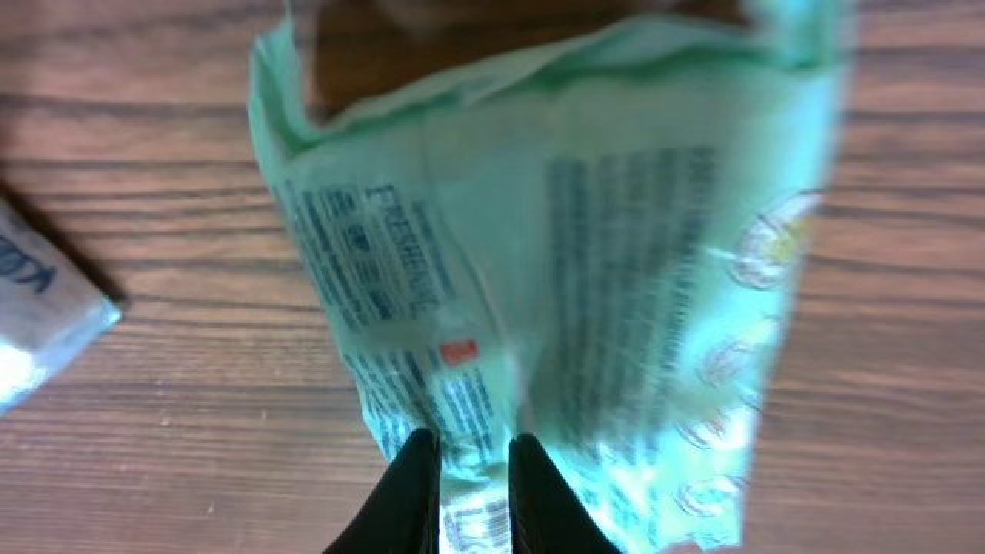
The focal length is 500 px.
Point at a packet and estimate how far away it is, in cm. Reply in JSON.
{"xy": [548, 206], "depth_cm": 8.4}
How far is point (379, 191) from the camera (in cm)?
8.1
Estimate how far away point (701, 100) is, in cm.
7.5
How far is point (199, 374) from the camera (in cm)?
11.8
